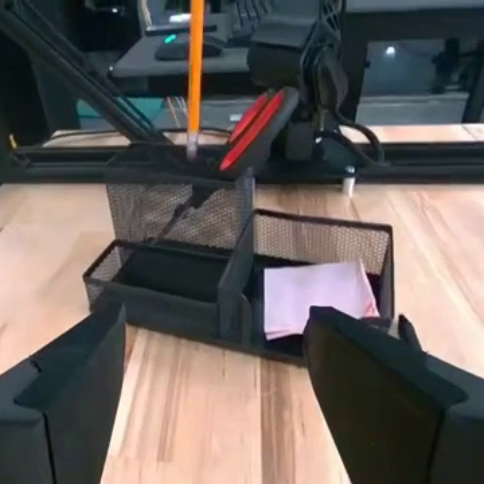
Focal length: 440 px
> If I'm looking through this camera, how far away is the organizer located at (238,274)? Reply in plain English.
320 millimetres, roughly.
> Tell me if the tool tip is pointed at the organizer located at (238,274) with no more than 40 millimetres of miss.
No.
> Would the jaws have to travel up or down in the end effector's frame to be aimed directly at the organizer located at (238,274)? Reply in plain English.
Move down.
